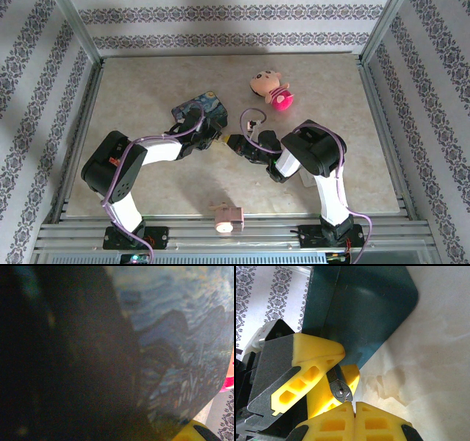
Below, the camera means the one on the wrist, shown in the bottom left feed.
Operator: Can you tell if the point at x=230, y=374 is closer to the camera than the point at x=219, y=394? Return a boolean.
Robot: true
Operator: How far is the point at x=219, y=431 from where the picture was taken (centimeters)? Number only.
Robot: 56.3
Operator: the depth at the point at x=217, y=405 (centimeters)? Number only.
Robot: 60.5
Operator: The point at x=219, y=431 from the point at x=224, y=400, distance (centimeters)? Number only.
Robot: 12.9
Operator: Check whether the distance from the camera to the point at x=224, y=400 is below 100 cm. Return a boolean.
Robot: true
